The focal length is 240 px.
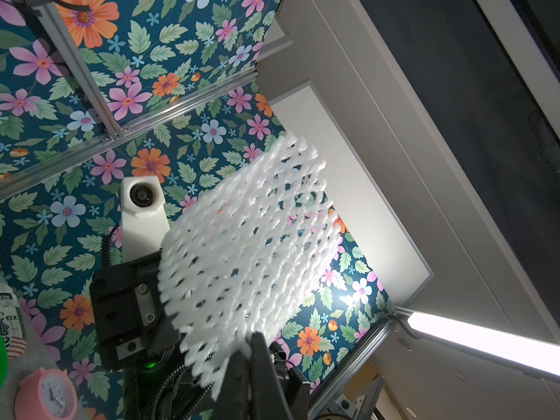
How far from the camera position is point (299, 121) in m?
0.992

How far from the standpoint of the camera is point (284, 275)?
11.6cm

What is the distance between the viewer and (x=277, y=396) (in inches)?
2.61

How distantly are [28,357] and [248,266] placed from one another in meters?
0.705

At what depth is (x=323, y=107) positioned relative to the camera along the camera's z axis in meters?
1.059

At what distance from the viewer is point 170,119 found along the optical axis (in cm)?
75.2

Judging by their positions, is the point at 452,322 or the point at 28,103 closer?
the point at 28,103

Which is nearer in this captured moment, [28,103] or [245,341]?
[245,341]

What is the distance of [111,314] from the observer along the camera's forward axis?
15.8 centimetres

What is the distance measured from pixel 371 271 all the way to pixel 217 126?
2.610ft

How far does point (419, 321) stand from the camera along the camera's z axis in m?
0.854

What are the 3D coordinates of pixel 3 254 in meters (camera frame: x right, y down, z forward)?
(-0.729, 0.111, 0.536)

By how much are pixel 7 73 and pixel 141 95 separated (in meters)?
0.281

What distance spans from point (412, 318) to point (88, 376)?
3.376 feet

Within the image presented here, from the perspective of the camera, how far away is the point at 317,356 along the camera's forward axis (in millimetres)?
842

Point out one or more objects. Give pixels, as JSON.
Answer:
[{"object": "foam net", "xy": [245, 248]}]

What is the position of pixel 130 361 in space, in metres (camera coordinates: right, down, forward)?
(-0.111, 0.105, 0.161)

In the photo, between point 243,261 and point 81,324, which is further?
point 81,324
